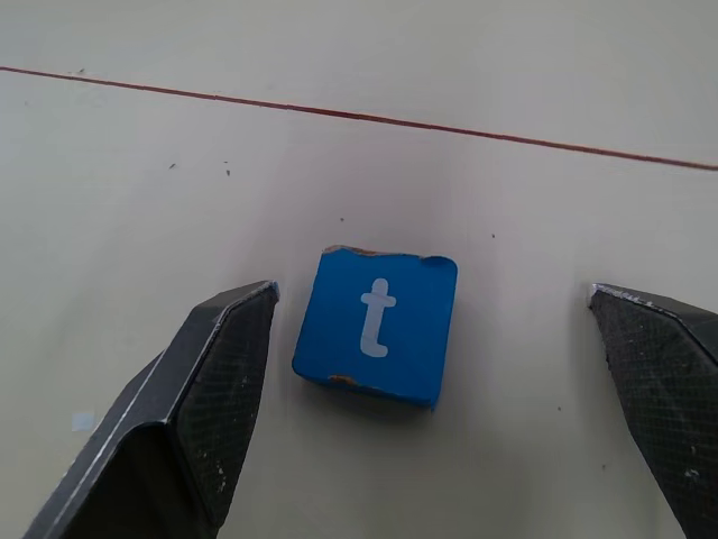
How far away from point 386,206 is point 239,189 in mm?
43

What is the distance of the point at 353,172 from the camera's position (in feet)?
0.419

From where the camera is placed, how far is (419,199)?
12.1cm

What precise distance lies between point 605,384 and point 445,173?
66mm

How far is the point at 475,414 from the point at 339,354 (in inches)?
1.28

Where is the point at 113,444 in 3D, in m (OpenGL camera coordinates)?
(-0.030, -0.022, -0.054)

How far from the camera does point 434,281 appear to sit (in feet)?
0.313

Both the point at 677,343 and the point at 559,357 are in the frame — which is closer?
the point at 677,343

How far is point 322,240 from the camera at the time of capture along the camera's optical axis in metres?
0.118

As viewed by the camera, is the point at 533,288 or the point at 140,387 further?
the point at 533,288

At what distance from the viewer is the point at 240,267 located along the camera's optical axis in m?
0.116

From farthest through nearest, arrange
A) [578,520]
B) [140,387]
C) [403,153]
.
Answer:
[403,153]
[578,520]
[140,387]

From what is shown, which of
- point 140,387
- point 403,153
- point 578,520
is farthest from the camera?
point 403,153

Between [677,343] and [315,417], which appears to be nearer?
[677,343]

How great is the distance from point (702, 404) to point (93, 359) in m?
0.122

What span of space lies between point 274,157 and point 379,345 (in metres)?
0.071

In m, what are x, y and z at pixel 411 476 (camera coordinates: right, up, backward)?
(0.012, -0.042, -0.089)

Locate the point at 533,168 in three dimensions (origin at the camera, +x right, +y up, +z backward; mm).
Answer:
(50, 28, -123)

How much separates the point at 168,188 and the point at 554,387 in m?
0.116

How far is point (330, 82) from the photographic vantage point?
0.473 feet

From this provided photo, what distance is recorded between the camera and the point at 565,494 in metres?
0.086

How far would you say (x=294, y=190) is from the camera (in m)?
0.127

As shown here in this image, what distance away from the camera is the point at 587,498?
3.36 inches
